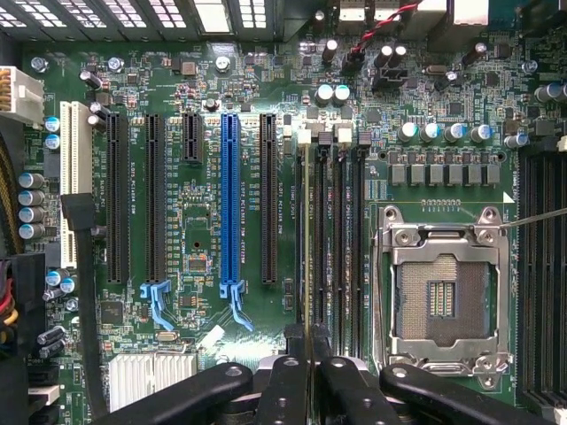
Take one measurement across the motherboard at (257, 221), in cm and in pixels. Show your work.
True size ≈ 27.6 cm
Endpoints: (20, 232), (518, 211)
Size in pixels = √((518 − 20)² + (232 − 211)²) = 498 px
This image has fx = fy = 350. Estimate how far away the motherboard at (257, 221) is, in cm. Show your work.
Depth = focal length × true size ÷ size in pixels = 350 × 27.6 ÷ 498 = 19.4 cm
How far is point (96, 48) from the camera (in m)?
0.193
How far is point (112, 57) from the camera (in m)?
0.192
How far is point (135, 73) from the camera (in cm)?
19.4
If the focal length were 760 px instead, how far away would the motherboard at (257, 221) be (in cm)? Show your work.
Depth = focal length × true size ÷ size in pixels = 760 × 27.6 ÷ 498 = 42.1 cm
